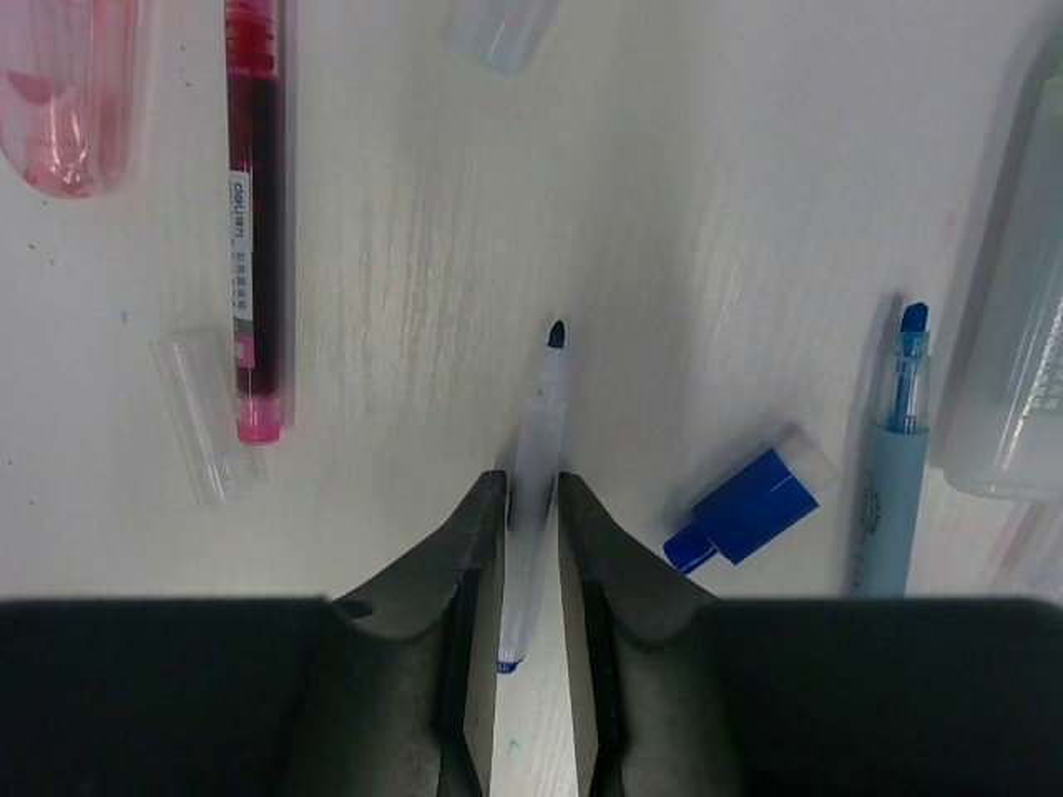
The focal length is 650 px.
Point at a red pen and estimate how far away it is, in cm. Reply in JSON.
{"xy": [256, 203], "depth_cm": 12.9}
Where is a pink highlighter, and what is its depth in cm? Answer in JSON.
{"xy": [68, 50], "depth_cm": 12.4}
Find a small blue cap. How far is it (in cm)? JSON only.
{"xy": [761, 498], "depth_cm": 13.7}
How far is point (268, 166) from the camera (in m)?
0.129
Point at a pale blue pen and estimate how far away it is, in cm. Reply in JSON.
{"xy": [899, 435], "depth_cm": 13.3}
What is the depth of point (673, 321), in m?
0.136
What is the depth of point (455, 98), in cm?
12.6
